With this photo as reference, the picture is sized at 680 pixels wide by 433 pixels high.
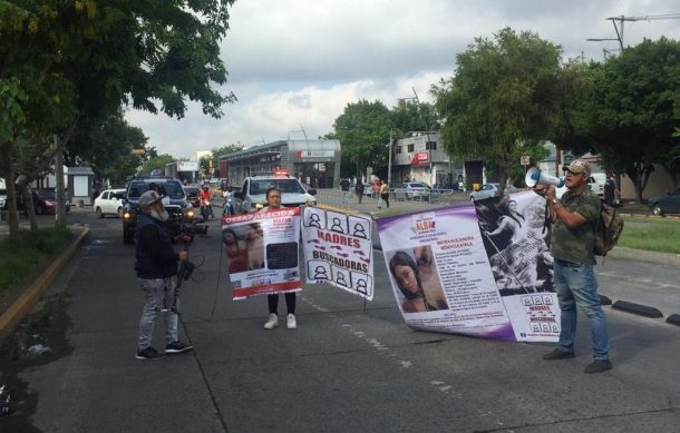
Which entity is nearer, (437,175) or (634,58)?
(634,58)

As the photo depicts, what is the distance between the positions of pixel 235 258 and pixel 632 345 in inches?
181

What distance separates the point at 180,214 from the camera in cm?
1914

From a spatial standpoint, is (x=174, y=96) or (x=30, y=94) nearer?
(x=30, y=94)

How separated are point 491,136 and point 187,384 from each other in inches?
1165

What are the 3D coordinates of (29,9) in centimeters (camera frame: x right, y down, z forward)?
(-382, -255, 891)

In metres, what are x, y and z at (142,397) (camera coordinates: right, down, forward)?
(-1.64, 1.51, 6.01)

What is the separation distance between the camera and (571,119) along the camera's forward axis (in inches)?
1497

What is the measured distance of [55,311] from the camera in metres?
10.5

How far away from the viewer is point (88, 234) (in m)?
25.1

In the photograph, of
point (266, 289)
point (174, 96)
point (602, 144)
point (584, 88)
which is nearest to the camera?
point (266, 289)

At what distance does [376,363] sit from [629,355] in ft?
8.12

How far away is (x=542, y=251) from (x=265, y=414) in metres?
3.27

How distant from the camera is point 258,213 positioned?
8.77 m

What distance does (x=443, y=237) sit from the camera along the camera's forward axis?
7730 millimetres

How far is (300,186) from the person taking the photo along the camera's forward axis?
899 inches

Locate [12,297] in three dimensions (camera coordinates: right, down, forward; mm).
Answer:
(-4761, 1184, 10547)

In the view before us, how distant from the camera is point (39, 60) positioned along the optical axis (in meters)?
10.6

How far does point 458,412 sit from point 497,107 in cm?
2868

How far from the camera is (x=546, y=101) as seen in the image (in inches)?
1350

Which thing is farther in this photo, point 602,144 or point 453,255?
point 602,144

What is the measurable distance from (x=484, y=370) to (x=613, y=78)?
36.7m

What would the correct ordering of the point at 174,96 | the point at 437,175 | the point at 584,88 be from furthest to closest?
1. the point at 437,175
2. the point at 584,88
3. the point at 174,96
